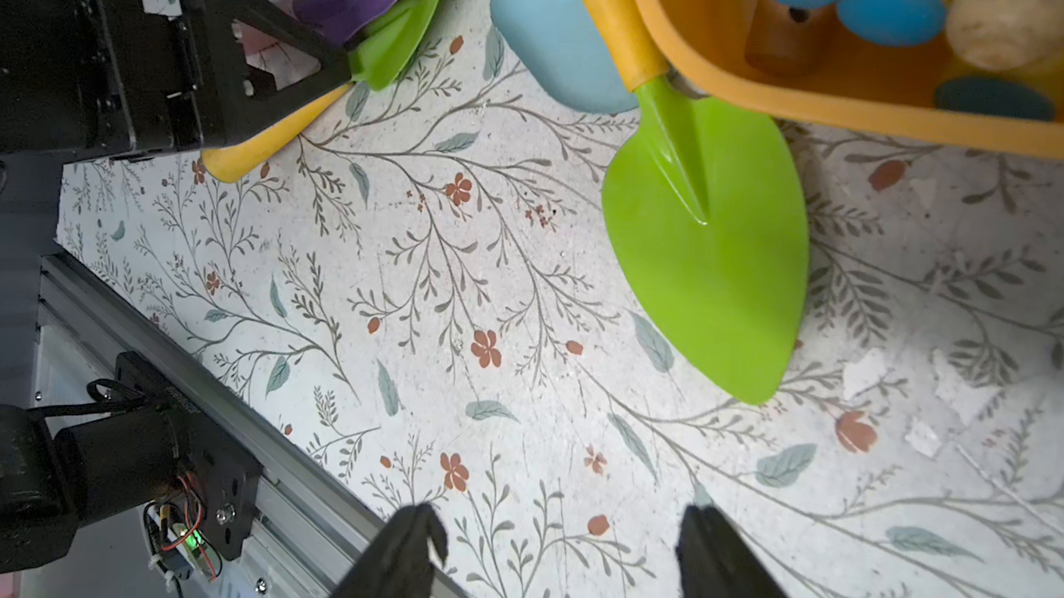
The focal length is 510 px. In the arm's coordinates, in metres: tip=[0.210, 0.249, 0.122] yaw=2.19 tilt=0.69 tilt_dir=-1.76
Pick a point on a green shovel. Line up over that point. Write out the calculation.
Green shovel: pixel (702, 187)
Spot straight below the gripper: (714, 390)
Error right in the image ≈ -0.004 m
Error up in the image ≈ 0.073 m
Image right, in the arm's axes = (cos(yaw), sin(yaw)) = (cos(2.19), sin(2.19)) = (-0.580, 0.814)
Image up, in the arm's axes = (-sin(yaw), cos(yaw)) = (-0.814, -0.580)
Move = error right × image right + error up × image up = -0.004 × (-0.580, 0.814) + 0.073 × (-0.814, -0.580) = (-0.057, -0.046) m
Target = tip + move = (0.210, 0.249) + (-0.057, -0.046) = (0.153, 0.203) m
Length of the move = √((-0.057)² + (-0.046)²) = 0.073 m
Lined up to begin with (within 0.02 m)? 0.073 ≥ 0.02, so no
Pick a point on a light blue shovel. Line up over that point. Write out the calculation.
Light blue shovel: pixel (541, 17)
Spot straight below the gripper: (714, 390)
Error right in the image ≈ -0.073 m
Error up in the image ≈ 0.146 m
Image right, in the arm's axes = (cos(yaw), sin(yaw)) = (cos(2.19), sin(2.19)) = (-0.580, 0.814)
Image up, in the arm's axes = (-sin(yaw), cos(yaw)) = (-0.814, -0.580)
Move = error right × image right + error up × image up = -0.073 × (-0.580, 0.814) + 0.146 × (-0.814, -0.580) = (-0.077, -0.144) m
Target = tip + move = (0.210, 0.249) + (-0.077, -0.144) = (0.133, 0.105) m
Length of the move = √((-0.077)² + (-0.144)²) = 0.163 m
Lined up to begin with (within 0.02 m)? 0.163 ≥ 0.02, so no
